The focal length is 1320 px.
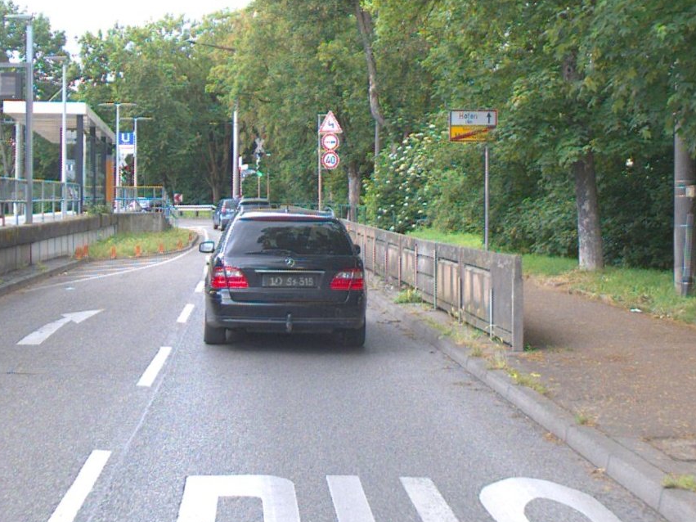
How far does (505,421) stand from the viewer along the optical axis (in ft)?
32.1

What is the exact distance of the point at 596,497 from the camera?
7307 mm

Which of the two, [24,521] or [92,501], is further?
[92,501]

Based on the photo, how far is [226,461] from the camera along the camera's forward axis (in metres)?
8.11

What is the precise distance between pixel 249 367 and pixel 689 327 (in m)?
5.24

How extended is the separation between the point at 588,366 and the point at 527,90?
11041mm

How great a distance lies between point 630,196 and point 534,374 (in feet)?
48.4

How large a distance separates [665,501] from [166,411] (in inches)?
167

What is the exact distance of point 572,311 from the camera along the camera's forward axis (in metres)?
17.3

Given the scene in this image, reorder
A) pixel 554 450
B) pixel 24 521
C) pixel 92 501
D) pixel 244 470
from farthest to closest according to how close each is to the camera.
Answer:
pixel 554 450
pixel 244 470
pixel 92 501
pixel 24 521

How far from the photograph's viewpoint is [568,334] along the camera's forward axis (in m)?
14.5

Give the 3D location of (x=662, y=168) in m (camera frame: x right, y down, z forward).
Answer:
(5.61, -1.57, 23.80)

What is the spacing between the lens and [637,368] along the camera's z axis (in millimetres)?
11817

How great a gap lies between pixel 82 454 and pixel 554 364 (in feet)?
17.4

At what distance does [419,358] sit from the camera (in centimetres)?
1381

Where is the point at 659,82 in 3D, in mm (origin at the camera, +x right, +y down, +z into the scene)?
(3394, -1856, 14499)

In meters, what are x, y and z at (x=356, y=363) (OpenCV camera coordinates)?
(0.08, 0.98, 13.30)

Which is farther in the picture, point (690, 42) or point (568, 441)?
point (690, 42)

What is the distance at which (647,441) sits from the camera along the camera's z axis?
8330 millimetres

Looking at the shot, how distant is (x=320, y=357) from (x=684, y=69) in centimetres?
464

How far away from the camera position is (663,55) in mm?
13500

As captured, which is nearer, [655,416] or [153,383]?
[655,416]

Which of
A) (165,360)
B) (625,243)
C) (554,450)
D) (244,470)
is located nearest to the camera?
(244,470)
